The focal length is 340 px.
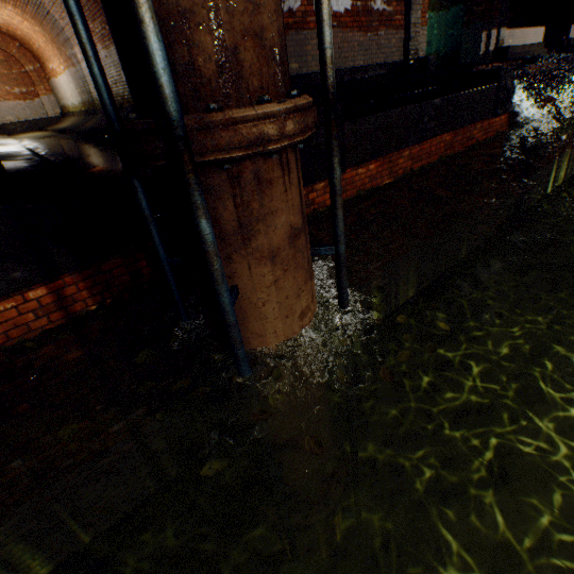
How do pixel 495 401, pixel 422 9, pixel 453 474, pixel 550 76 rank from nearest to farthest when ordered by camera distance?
pixel 453 474, pixel 495 401, pixel 422 9, pixel 550 76

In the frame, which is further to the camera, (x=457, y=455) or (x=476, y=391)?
(x=476, y=391)

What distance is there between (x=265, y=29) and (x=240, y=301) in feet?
5.55

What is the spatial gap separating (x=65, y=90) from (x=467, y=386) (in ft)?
70.7

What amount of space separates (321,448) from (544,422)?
6310 mm

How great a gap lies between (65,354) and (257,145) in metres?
3.18

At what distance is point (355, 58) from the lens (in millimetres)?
7449

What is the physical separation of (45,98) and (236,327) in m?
24.5

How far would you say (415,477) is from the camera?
5.49 m

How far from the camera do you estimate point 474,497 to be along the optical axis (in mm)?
5267

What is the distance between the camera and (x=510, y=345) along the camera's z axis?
7439mm

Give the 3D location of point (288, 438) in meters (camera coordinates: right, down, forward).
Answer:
(0.02, 1.47, 3.40)

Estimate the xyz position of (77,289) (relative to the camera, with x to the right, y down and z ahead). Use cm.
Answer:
(-212, 2, 354)

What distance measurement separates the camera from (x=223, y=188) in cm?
208

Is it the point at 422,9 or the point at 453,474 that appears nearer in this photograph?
the point at 453,474

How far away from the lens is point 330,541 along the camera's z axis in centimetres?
472

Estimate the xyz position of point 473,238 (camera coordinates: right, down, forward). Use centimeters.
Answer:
(529, -138, 936)

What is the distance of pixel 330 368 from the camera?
6.60m

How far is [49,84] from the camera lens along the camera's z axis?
63.8ft

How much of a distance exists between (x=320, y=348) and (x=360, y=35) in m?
7.79

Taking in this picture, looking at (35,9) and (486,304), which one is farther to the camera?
(35,9)

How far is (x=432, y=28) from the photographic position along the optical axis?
38.8 feet

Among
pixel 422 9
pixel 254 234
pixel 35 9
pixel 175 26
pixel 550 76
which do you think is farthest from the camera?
pixel 35 9
